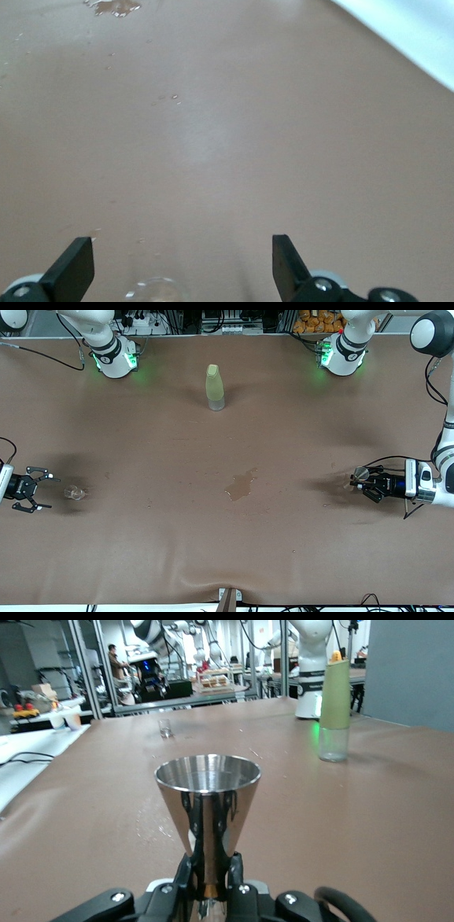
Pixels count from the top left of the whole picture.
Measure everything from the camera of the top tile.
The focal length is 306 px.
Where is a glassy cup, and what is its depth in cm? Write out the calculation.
Pixel: (157, 295)
Edges: (125, 296), (184, 296)
Size in pixels = 184 - 125 = 59 px
Real size ~ 5.3 cm
Depth = focal length * real size / size in pixels = 306 * 5.3 / 59 = 27.5 cm
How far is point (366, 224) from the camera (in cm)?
28.4
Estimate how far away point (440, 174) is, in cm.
30.8
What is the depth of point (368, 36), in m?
0.486
